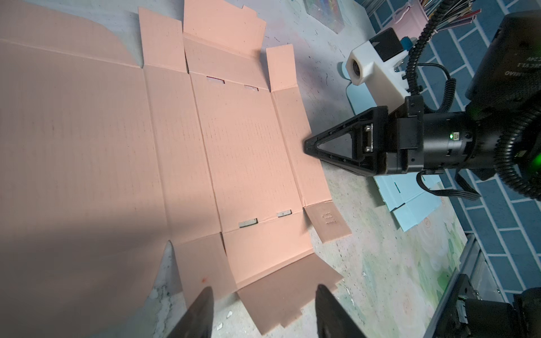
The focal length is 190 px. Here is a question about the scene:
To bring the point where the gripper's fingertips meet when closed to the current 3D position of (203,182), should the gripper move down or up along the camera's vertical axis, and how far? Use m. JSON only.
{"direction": "up", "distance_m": 0.052}

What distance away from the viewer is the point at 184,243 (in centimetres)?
14.6

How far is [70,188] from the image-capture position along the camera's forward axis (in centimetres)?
12.0

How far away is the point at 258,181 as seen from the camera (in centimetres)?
19.7

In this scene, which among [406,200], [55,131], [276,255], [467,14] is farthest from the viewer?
[467,14]

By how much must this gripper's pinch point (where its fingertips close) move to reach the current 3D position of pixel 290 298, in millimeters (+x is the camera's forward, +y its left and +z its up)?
(65, -23, -39)

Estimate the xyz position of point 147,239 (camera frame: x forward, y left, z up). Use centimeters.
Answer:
(13.4, 8.2, -3.6)

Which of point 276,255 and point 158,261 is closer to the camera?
point 158,261

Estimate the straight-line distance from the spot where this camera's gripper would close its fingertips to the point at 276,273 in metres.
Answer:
0.090

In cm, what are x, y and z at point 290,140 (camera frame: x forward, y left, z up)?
(23.8, -3.5, 5.1)

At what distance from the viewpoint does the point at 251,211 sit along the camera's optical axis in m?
0.184

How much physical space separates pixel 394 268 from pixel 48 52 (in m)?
0.438

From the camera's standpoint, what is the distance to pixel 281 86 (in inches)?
9.95

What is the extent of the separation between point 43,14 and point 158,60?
7.3cm

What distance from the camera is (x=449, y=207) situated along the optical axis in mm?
508

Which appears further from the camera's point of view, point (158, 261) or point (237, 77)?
point (237, 77)

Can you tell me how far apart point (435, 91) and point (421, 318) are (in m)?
0.586

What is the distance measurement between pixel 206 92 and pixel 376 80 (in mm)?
191

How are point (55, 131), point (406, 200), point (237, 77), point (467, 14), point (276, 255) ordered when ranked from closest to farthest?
1. point (55, 131)
2. point (276, 255)
3. point (237, 77)
4. point (406, 200)
5. point (467, 14)

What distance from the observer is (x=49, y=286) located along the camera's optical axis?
10.5cm

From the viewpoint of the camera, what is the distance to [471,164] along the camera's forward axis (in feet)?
0.638

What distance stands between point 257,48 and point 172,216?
22.2cm

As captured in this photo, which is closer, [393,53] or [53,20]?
[53,20]

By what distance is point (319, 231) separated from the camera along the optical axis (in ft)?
0.673

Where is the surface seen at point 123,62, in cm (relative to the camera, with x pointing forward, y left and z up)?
(16.0, 11.7, 9.6)

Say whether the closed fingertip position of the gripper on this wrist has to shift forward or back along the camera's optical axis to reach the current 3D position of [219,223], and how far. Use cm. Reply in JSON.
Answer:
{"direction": "forward", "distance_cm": 7.1}

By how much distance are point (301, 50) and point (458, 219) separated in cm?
65.2
